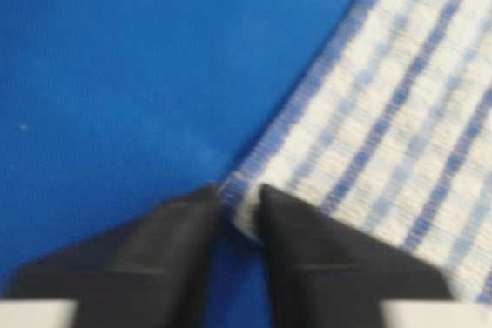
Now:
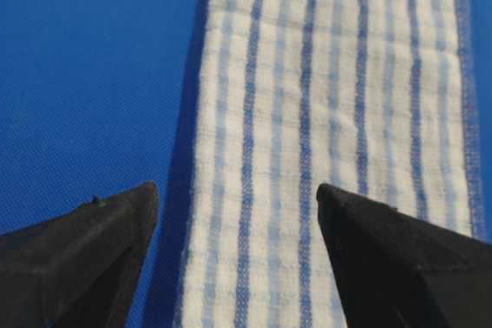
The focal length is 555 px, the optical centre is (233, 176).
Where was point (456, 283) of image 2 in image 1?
on the gripper
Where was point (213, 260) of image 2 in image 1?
out of view
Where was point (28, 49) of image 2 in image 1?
out of view
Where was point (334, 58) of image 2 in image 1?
out of view
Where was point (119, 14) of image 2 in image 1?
out of view
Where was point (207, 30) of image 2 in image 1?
out of view
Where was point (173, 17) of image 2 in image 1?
out of view
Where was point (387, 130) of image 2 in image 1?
out of view
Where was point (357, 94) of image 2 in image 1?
out of view
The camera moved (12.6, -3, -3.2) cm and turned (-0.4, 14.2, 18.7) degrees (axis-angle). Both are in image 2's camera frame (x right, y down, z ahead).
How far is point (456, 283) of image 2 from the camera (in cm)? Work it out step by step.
In image 1: it moves with the camera, so can't triangulate
Depth by eye ≈ 8.3 cm
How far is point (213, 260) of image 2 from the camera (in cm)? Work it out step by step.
In image 1: out of view, so can't triangulate
Depth by eye ≈ 22.4 cm
